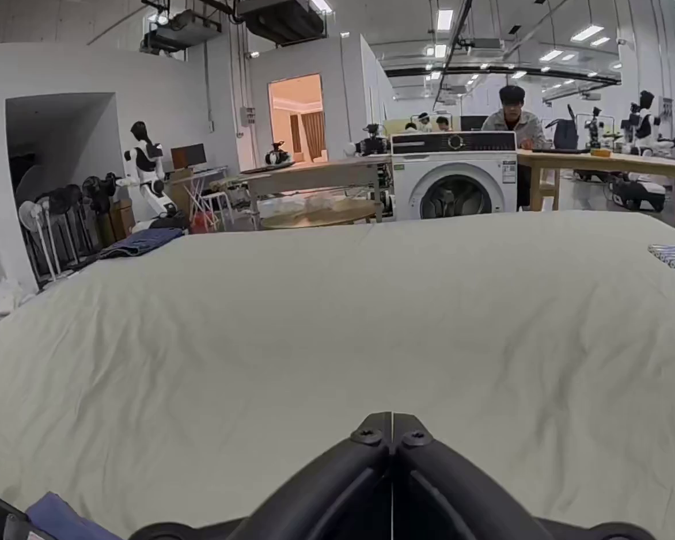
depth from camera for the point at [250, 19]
433.8 cm.
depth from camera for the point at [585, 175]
471.7 cm.
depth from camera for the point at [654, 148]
243.8 cm.
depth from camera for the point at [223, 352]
44.7 cm.
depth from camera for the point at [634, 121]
272.4 cm.
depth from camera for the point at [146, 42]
432.3 cm.
